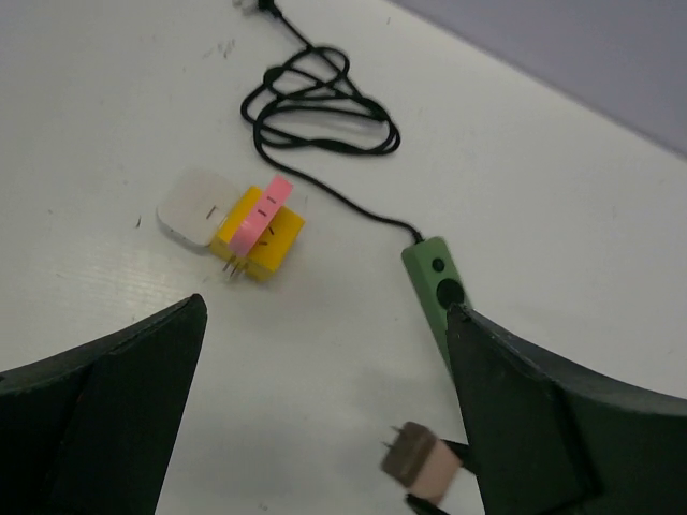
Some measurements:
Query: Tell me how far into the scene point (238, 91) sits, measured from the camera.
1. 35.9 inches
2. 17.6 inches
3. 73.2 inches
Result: 2
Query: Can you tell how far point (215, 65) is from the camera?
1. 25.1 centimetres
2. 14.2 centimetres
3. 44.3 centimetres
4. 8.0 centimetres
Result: 3
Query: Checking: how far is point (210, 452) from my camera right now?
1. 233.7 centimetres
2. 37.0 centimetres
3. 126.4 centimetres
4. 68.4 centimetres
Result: 2
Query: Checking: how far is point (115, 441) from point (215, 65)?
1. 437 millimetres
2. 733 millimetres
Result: 1
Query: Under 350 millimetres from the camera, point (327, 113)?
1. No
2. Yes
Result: 1
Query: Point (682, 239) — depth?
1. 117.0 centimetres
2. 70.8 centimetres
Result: 2
